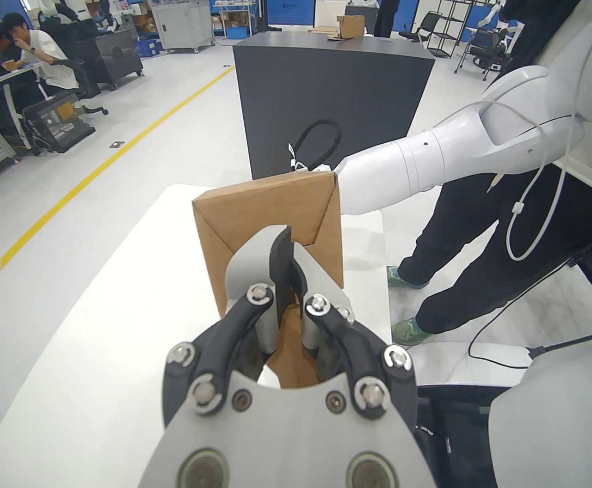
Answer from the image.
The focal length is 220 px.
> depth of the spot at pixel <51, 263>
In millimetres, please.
1243 millimetres
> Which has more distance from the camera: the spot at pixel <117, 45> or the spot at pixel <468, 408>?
The spot at pixel <117, 45>
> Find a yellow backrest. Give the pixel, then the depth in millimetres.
There isn't a yellow backrest in this view.
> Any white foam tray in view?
No
